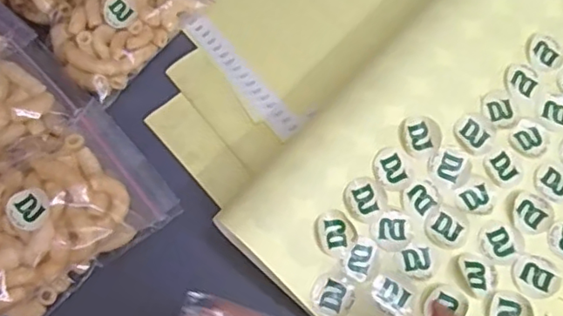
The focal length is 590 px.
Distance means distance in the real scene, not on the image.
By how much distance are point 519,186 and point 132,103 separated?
0.289 meters

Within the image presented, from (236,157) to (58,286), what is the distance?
156mm

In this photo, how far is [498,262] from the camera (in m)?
0.399

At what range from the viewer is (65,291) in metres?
0.397

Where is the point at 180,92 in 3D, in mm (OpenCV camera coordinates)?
(-81, -52, 469)

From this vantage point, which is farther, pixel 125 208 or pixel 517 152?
pixel 517 152

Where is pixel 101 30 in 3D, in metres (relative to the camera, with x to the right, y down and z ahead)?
(-0.143, -0.102, 0.458)

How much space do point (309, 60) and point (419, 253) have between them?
0.172 m

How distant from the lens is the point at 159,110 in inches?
18.26

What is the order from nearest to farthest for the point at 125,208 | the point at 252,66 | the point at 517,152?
the point at 125,208 < the point at 517,152 < the point at 252,66

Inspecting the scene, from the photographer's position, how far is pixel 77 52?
0.454 m

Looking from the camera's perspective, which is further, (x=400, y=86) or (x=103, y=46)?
(x=103, y=46)

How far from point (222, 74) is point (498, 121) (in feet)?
0.676

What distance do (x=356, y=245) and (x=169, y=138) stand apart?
0.167 metres

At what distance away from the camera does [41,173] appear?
0.387 m

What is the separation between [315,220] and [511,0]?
0.719ft

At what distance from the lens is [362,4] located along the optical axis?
490mm

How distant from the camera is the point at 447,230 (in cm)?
40.1

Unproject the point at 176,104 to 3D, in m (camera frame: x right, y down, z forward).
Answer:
(-0.084, -0.043, 0.466)

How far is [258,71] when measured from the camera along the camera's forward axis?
470 millimetres

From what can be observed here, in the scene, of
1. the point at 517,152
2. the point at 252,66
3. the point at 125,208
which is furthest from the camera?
the point at 252,66

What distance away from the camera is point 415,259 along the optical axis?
15.51 inches
